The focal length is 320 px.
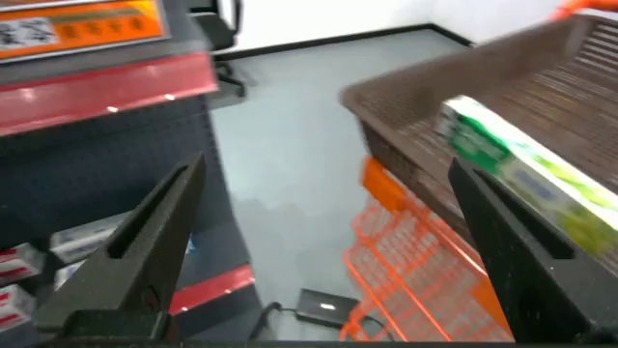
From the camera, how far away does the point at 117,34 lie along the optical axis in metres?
0.332

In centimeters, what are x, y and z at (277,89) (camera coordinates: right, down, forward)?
(-21.9, -60.5, 228.2)

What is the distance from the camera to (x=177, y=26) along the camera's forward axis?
0.363m

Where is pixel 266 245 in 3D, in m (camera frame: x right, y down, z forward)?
(-0.176, 0.309, 1.354)

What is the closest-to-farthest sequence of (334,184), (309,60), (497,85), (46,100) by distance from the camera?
(46,100)
(497,85)
(334,184)
(309,60)

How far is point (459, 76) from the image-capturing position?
0.459 metres

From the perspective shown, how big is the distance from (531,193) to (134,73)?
0.425 metres

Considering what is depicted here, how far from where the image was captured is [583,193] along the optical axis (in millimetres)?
290

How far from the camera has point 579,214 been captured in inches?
11.30

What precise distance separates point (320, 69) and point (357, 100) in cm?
227.5

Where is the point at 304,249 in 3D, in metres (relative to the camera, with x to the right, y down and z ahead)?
(-0.014, 0.327, 1.345)

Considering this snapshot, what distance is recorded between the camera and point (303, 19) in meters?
2.805

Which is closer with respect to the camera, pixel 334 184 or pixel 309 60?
pixel 334 184

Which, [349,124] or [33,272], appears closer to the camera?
[33,272]

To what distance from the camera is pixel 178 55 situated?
325 millimetres

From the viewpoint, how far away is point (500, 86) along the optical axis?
1.693 ft

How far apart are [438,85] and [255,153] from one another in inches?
55.90

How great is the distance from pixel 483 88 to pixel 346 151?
132.9cm

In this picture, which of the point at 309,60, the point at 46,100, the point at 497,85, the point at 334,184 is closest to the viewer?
the point at 46,100

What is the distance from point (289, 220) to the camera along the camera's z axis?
145.3 cm

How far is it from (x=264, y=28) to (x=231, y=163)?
152.2 cm

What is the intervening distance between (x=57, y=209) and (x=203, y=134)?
312 millimetres

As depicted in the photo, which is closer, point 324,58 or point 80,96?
point 80,96
